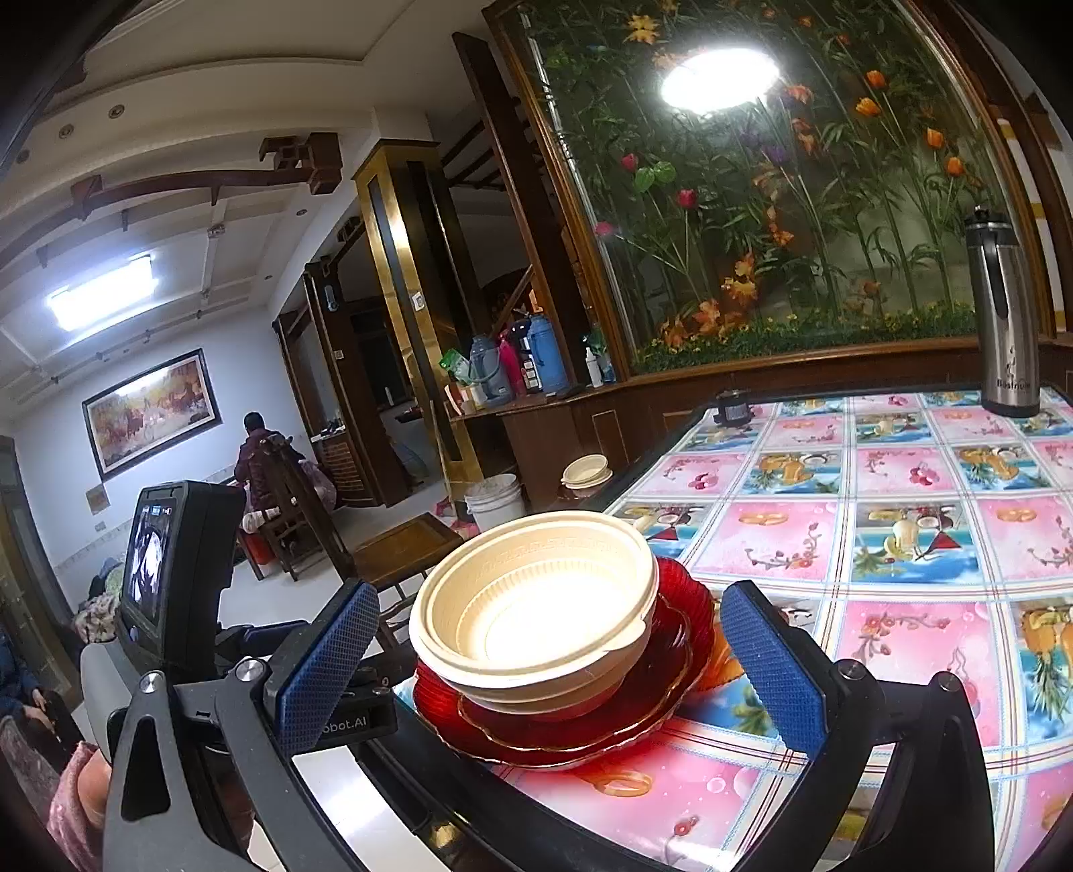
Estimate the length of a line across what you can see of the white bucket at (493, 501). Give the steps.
Actual span: about 28.0 cm
Edge pixels: (470, 511), (520, 491)
Span in pixels = sqrt((520 - 470)^2 + (511 - 491)^2) = 54 px
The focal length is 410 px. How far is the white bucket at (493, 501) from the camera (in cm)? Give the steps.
Distance from the camera = focal length * actual span / span in pixels = 410 * 28.0 / 54 = 212.6 cm
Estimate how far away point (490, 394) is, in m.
2.019
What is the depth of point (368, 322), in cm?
427.8
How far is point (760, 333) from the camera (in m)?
1.295
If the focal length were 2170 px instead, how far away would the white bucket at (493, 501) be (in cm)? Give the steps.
Distance from the camera = focal length * actual span / span in pixels = 2170 * 28.0 / 54 = 1125.2 cm
